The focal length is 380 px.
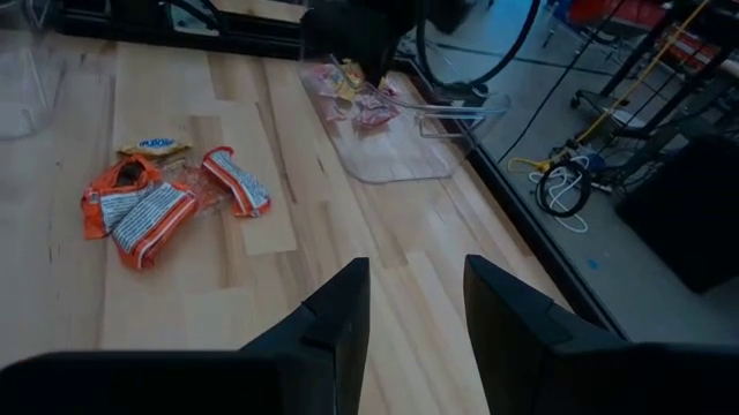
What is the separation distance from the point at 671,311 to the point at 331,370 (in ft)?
7.34

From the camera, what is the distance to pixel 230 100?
0.41 metres

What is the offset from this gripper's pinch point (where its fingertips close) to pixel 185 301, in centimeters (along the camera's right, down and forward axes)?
(-13.9, 4.5, 14.8)

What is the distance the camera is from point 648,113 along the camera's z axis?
2796mm

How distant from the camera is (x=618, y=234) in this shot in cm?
203.5

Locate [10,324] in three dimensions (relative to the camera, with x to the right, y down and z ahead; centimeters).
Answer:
(-21.0, 6.7, 21.6)

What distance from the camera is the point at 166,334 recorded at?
23.9 centimetres

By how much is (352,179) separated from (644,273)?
2068mm

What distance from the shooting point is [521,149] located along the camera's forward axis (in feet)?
7.62

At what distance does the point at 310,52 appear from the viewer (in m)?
0.50

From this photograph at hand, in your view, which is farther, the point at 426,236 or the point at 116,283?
the point at 426,236

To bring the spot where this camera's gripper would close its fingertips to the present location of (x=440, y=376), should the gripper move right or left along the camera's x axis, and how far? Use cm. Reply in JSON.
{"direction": "right", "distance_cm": 4.0}

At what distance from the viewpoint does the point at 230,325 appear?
0.839 feet

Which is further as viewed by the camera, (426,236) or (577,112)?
(577,112)

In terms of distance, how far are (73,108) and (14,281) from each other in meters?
0.18

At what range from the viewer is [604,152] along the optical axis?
253.1cm

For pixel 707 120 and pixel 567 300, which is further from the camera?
pixel 707 120

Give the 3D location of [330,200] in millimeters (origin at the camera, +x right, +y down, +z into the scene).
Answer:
(-40, -9, 364)

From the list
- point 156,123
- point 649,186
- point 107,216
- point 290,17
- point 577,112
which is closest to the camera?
point 107,216

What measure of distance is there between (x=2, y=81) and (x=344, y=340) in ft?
1.43

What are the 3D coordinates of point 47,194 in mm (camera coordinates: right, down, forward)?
(-241, -11, 276)

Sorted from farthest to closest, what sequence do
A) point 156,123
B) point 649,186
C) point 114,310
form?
point 649,186, point 156,123, point 114,310

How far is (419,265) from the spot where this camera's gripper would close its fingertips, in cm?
24.0

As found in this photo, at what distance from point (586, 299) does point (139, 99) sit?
48.2cm

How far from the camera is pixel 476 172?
0.48 meters

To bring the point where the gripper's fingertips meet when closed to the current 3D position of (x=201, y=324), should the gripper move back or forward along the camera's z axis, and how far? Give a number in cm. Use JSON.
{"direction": "forward", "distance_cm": 14.1}

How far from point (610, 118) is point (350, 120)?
2.94m
